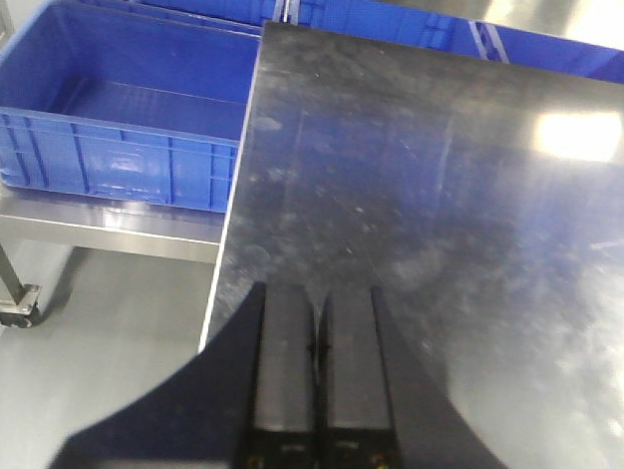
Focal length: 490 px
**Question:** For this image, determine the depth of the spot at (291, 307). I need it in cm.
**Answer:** 10.6 centimeters

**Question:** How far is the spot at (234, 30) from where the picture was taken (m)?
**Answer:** 0.904 meters

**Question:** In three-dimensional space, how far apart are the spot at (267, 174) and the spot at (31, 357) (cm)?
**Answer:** 85.5 centimeters

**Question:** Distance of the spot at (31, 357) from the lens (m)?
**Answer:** 0.942 meters

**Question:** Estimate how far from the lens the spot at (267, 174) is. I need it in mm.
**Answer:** 308 millimeters

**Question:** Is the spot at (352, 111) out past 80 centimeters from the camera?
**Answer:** no

